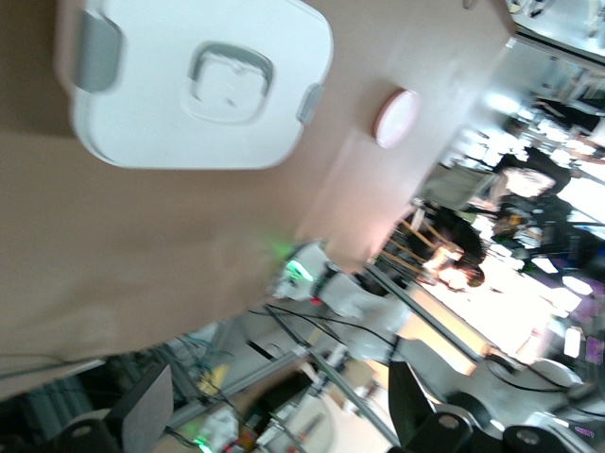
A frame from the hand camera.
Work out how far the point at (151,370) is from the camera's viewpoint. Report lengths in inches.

About 5.6 inches

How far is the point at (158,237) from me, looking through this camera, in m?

About 0.727 metres

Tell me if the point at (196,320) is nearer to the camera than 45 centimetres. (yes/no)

No

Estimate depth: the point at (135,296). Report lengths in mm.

About 783 millimetres

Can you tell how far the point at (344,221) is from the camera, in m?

About 1.306 metres

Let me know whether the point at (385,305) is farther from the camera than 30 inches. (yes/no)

Yes

